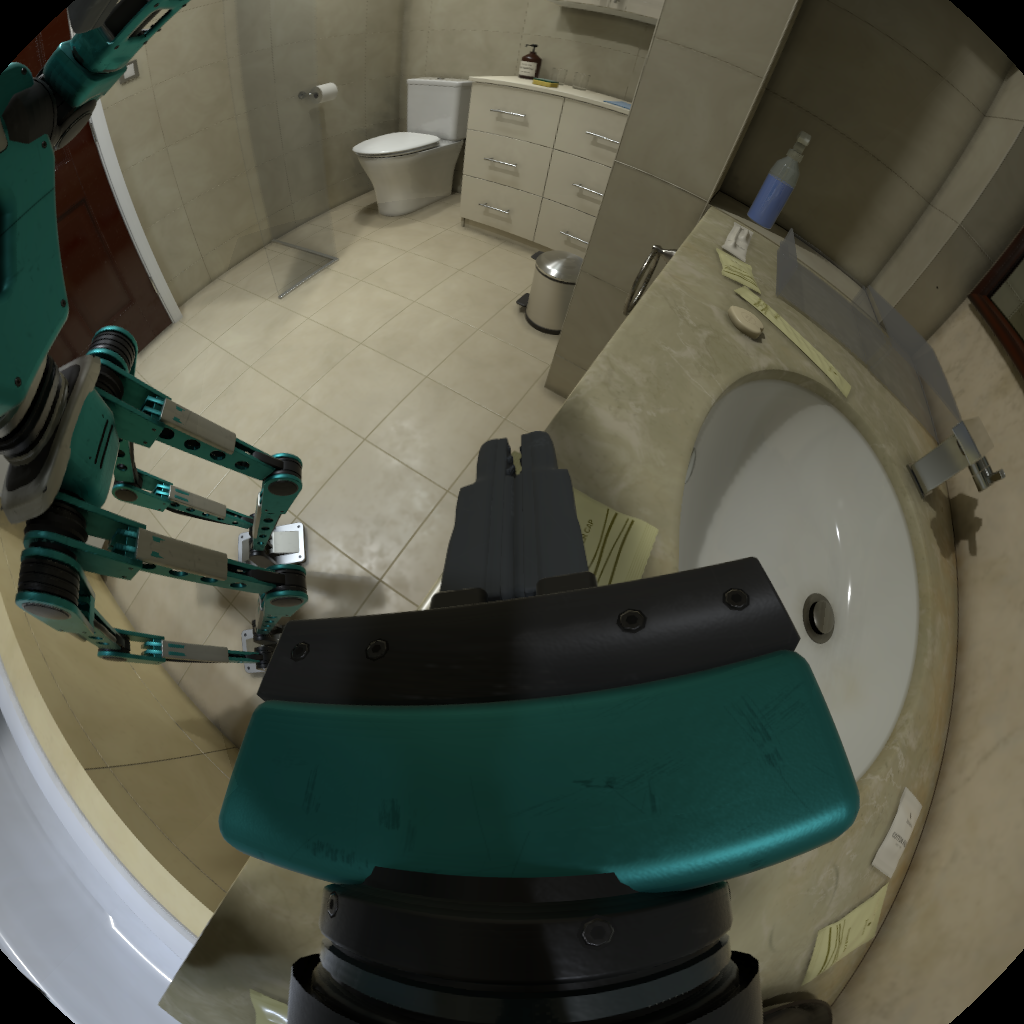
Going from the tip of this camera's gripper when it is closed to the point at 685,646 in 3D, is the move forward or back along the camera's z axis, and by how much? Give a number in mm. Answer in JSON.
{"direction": "back", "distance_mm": 99}

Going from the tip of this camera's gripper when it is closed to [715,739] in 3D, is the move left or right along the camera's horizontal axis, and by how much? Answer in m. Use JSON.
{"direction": "right", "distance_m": 0.022}

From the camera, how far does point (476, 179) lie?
1.496 metres

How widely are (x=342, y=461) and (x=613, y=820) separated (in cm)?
122.5

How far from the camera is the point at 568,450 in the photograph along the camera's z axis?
27.8 centimetres

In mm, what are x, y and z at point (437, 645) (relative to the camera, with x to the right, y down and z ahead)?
(-12, 22, 64)

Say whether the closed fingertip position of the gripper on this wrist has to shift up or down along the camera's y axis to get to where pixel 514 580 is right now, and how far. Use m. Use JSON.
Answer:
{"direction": "down", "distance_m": 0.032}

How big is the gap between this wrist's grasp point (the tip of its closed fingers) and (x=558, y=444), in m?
0.133

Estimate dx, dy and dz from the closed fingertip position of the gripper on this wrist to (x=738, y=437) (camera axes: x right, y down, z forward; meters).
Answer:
(0.260, -0.070, 0.264)

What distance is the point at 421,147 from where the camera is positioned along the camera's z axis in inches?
56.37

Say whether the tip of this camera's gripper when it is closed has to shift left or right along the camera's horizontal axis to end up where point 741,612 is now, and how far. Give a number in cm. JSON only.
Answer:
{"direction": "right", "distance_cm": 3.2}

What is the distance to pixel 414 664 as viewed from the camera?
62mm

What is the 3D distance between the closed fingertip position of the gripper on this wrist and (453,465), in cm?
104.4

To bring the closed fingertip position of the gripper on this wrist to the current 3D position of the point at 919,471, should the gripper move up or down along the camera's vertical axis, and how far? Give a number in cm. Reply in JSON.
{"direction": "up", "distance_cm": 3.7}

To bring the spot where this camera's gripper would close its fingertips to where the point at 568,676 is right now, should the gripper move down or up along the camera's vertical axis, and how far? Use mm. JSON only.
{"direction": "down", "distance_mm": 40}

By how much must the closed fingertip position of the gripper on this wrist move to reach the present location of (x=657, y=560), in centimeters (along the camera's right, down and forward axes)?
(9.1, 4.8, 10.0)

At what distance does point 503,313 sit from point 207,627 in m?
1.513

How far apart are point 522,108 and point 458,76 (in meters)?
0.819

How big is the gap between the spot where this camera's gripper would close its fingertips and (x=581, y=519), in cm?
10.5

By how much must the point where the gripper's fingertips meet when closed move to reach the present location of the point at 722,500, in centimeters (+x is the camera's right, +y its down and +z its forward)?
(23.1, 0.4, 25.8)
